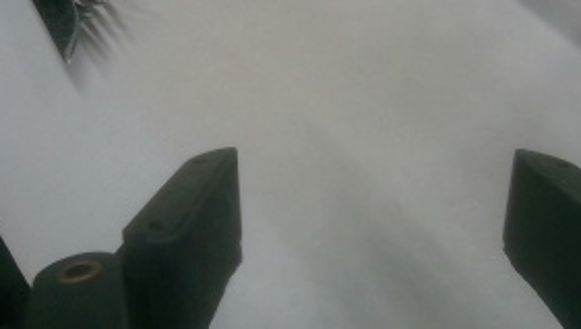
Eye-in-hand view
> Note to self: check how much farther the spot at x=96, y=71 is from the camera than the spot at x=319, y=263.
roughly 4.1 cm
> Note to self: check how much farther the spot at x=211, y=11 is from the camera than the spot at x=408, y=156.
roughly 3.6 cm
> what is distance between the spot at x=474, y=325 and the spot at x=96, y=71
roughly 17.6 cm
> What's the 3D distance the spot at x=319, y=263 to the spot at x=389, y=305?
roughly 2.7 cm
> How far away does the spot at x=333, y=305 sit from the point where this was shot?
roughly 14.9 cm
